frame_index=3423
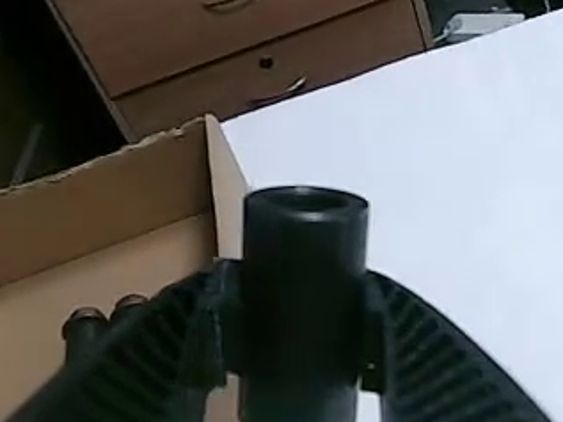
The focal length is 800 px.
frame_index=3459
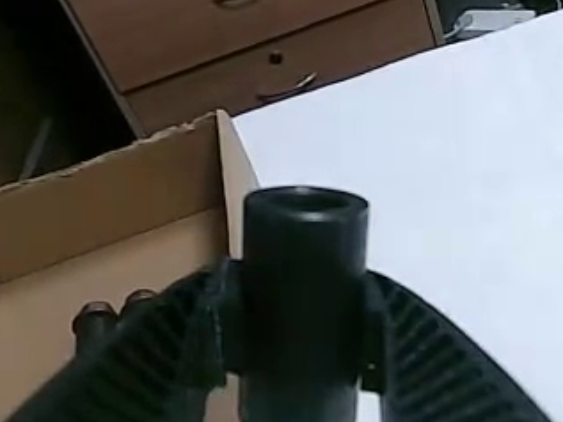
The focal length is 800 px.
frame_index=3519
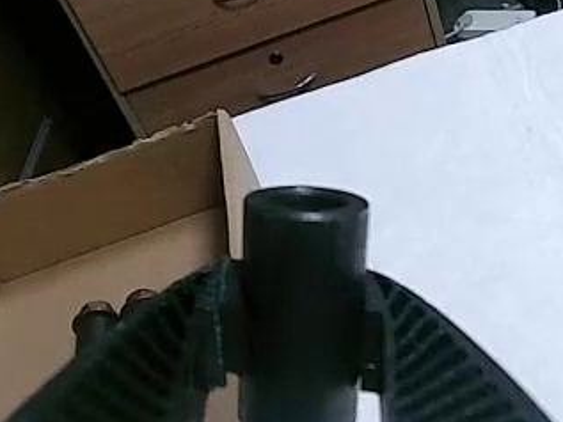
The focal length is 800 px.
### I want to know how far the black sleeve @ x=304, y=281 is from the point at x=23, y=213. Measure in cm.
27.1 cm

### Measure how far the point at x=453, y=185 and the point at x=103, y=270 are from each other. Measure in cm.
16.4 cm

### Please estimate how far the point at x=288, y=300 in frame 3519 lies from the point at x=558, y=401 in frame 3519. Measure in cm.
15.7 cm

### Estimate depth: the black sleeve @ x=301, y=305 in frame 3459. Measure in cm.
13.2 cm

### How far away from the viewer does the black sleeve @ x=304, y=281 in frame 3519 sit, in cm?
12.9 cm

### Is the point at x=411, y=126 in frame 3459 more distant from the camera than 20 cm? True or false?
True

